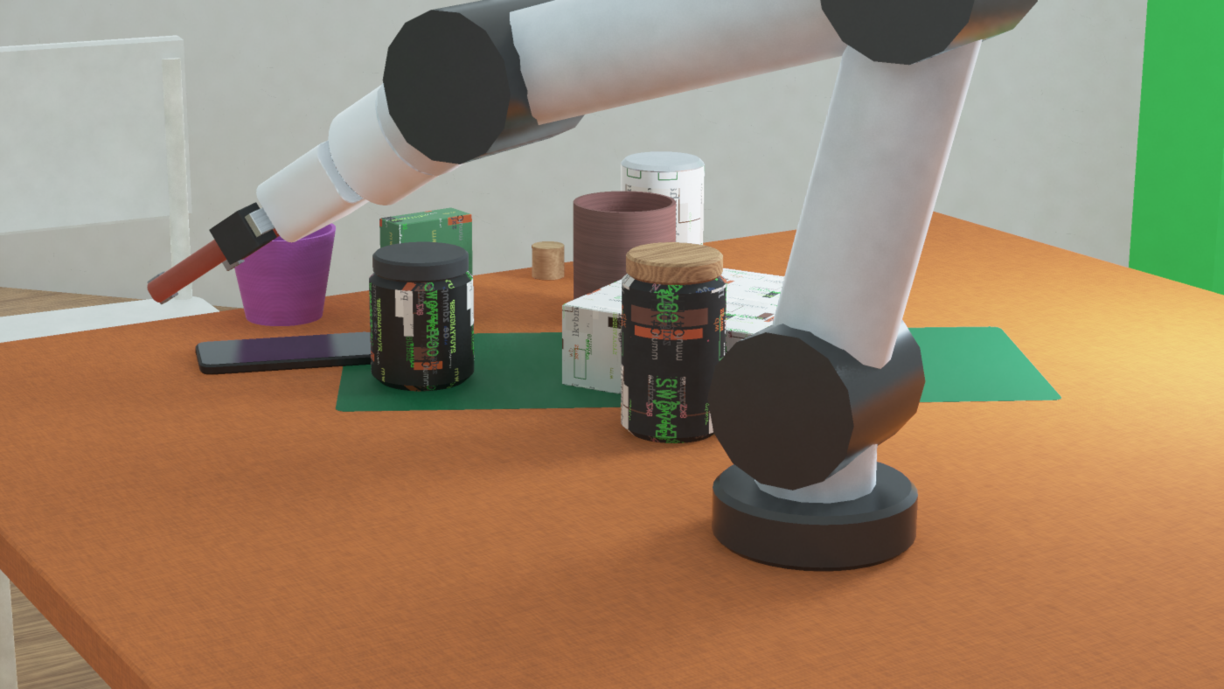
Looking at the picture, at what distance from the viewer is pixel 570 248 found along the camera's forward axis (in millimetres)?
4737

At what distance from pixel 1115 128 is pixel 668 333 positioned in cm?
300.7

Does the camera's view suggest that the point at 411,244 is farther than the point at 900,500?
Yes

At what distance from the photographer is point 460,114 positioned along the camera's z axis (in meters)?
1.361

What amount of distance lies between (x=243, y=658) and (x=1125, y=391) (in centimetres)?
76.7

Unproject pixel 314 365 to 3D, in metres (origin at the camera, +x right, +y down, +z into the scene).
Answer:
(-0.231, 0.017, 1.709)

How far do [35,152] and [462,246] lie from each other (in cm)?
150.6

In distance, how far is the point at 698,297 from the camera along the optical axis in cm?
150.8

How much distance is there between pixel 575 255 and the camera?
1836 mm

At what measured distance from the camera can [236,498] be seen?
1.427 m

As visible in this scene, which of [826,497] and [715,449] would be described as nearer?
[826,497]

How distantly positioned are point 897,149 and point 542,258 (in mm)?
767

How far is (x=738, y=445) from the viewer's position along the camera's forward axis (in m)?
1.319

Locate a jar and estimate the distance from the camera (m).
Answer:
[671, 339], 1.512 m

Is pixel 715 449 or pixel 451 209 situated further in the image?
pixel 451 209

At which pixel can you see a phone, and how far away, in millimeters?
(283, 353), 1720 millimeters

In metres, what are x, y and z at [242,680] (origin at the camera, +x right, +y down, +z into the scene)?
(-0.194, 0.177, 1.159)

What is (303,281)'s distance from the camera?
5.963 ft

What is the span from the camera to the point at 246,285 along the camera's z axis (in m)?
1.824
